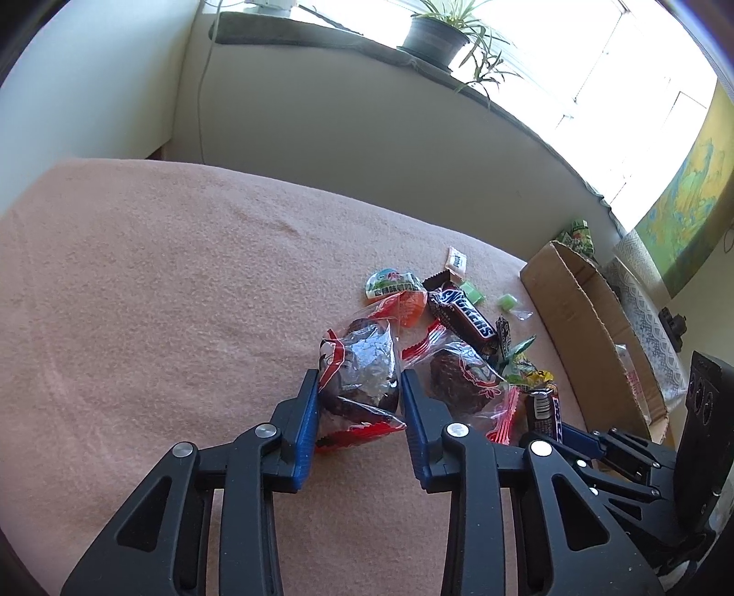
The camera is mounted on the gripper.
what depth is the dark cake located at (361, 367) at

4.3 in.

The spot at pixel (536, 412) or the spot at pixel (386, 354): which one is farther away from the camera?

The spot at pixel (536, 412).

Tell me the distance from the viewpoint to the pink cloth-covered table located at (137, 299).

4.8 in.

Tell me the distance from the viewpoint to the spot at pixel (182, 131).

18.2 in.

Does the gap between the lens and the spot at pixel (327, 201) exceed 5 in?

Yep.

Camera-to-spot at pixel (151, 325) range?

4.6 in.

